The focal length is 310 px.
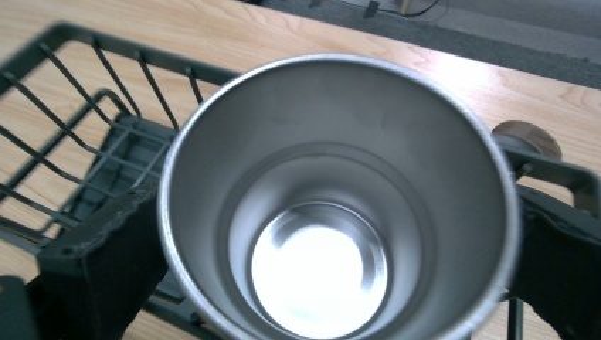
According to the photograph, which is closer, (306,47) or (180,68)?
(180,68)

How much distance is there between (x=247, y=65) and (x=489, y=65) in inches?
8.59

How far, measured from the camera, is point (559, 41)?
123.5 centimetres

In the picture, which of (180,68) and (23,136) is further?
(23,136)

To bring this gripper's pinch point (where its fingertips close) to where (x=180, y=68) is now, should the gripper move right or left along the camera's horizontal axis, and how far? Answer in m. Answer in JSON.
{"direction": "left", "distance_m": 0.061}

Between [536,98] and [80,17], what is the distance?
445mm

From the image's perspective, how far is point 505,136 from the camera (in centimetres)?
24.0

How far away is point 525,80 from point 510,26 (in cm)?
134.7

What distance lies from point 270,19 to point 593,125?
29.6cm

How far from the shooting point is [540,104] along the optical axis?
251 mm

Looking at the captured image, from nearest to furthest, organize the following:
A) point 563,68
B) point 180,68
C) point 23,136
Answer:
1. point 180,68
2. point 23,136
3. point 563,68

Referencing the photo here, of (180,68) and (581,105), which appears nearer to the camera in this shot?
(180,68)

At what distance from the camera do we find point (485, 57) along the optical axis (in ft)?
3.934

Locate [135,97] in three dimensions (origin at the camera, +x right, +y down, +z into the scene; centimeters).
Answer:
(-14.1, -6.2, 26.2)

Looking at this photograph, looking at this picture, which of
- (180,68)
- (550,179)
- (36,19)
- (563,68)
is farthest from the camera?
(563,68)

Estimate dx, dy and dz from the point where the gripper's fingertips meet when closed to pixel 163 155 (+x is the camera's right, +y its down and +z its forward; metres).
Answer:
(-0.088, -0.015, 0.066)

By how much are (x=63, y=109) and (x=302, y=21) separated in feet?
0.760

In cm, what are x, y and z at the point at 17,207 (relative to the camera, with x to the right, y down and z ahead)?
(-19.4, 2.6, 21.0)

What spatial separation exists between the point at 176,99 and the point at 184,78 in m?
0.026

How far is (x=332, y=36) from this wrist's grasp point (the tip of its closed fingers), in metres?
0.233

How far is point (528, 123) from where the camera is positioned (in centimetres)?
24.0

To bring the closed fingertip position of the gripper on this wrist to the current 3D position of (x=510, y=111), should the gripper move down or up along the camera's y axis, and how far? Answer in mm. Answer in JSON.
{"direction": "up", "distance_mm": 54}

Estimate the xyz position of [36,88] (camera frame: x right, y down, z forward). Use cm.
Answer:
(-23.1, -7.1, 26.8)

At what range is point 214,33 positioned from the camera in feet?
1.003

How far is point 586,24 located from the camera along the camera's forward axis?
4.198ft

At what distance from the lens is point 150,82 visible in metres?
0.150

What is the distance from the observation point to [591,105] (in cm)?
24.8
